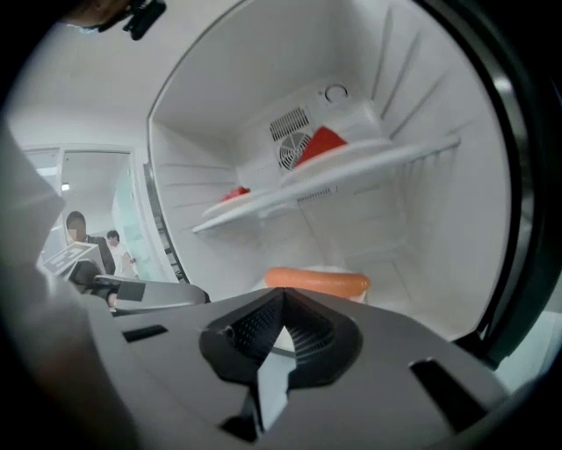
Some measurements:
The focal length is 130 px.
How far does the spot at (207, 141) lie from the point of view of this shot? (Unit: cm) No need to be exact. Answer in a sentence. -> The distance from the camera to the spot at (207, 141) is 26 centimeters.
I want the one farther from the camera, the spot at (331, 290) or the spot at (291, 220). Answer in a sentence. -> Checking the spot at (331, 290) against the spot at (291, 220), the farther from the camera turns out to be the spot at (291, 220).
Along the viewing direction, how far away is the spot at (205, 227)? (Unit: cm) No need to be exact. Answer in a sentence. -> The distance from the camera to the spot at (205, 227) is 19 centimeters.
How far back from the lens is the spot at (396, 238)? (Unit: cm) No need to be exact. Tell me briefly. -> The spot at (396, 238) is at a depth of 21 centimeters.
If I'm looking through this camera, how far away is the spot at (192, 175)? (Unit: cm) No need to be exact. Answer in a sentence. -> The camera sees the spot at (192, 175) at a depth of 22 centimeters.
Is the spot at (190, 214) less than 38 centimeters from the camera? -> Yes
What's the 3D distance the spot at (331, 290) to the spot at (192, 175)? (Unit: cm) No need to be exact. Answer in a sentence. -> The segment joining the spot at (331, 290) and the spot at (192, 175) has a length of 32 centimeters.
